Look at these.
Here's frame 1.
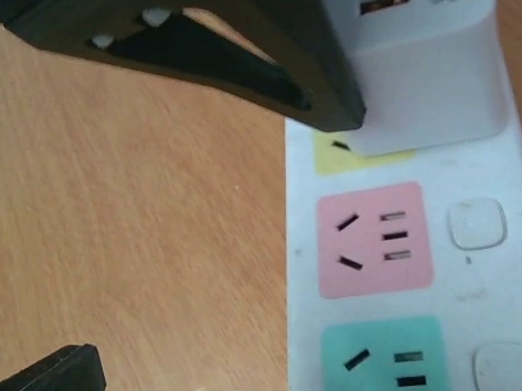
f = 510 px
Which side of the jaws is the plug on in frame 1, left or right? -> right
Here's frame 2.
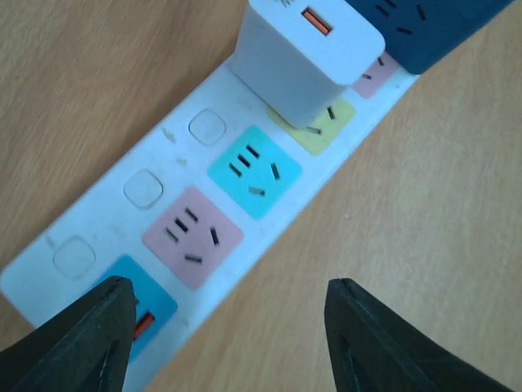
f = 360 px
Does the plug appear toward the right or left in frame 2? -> right
